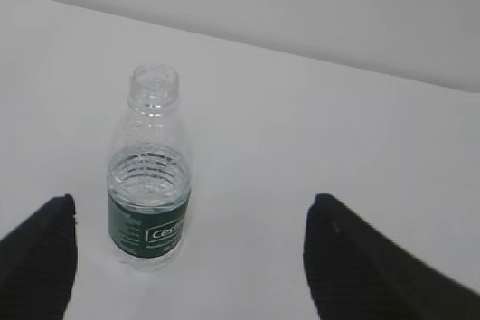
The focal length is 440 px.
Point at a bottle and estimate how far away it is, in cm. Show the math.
Position in the image: (148, 179)
Endpoints: (108, 164), (189, 164)
Apparent size = 189 − 108 = 81 px
Physical size ≈ 5.6 cm
Depth = focal length × physical size / apparent size = 440 × 5.6 / 81 = 30.4 cm
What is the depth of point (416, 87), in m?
0.581
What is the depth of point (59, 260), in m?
0.105
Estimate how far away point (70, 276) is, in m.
0.113
